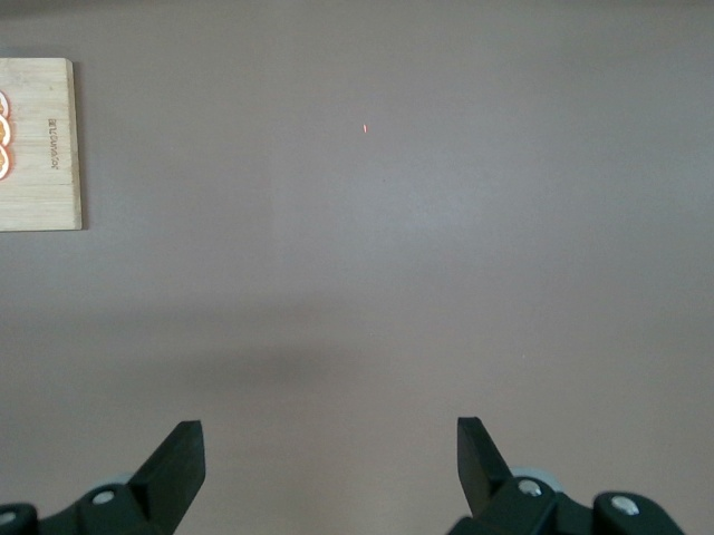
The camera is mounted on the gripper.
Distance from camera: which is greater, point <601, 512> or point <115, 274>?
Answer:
point <115, 274>
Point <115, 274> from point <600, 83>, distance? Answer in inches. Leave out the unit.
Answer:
30.0
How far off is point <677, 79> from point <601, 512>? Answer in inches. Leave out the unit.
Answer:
29.4
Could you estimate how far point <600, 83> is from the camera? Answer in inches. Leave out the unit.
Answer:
24.5
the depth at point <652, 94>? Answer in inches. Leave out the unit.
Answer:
24.6
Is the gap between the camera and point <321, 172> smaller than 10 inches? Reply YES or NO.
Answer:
NO
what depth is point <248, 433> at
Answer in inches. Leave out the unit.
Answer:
25.5
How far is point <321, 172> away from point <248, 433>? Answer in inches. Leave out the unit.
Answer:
15.9
